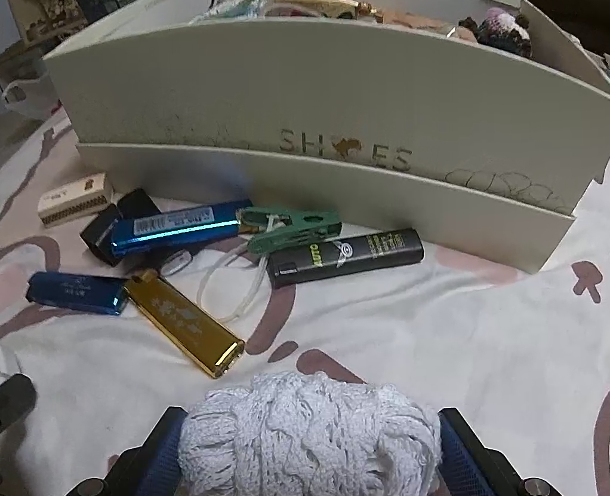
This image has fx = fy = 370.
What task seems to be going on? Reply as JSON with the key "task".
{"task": "moving a white knitted or yarn bundle with the gripper"}
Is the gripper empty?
No, it's holding something.
How far away from the viewer does the white yarn ball at (x=311, y=458) sit? Measure in centimeters. Number only.
8.2
Quick sanity check: the point at (x=587, y=469) more than 5.7 cm out from the camera? Write 1 for yes and 0 for no.
1
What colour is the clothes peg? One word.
Green
distance the box at (x=341, y=102) and the point at (x=587, y=469)
Measure in centimeters. Number only.
19.7
